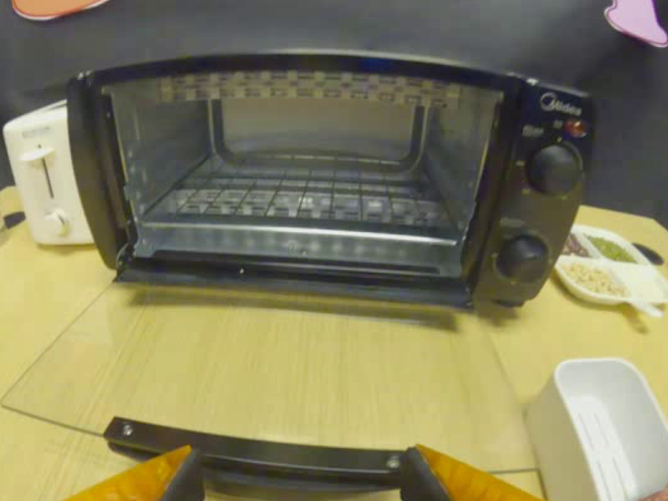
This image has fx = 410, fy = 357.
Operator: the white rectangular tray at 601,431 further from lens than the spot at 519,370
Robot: nope
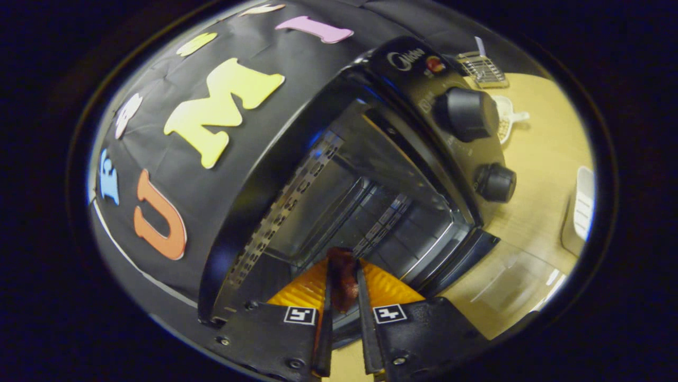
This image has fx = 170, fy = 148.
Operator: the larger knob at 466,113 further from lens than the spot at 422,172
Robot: nope
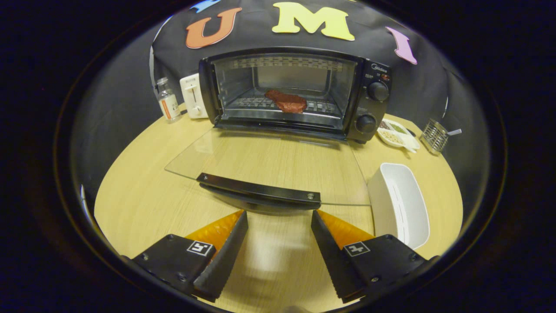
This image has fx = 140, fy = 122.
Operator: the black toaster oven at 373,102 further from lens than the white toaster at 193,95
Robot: nope
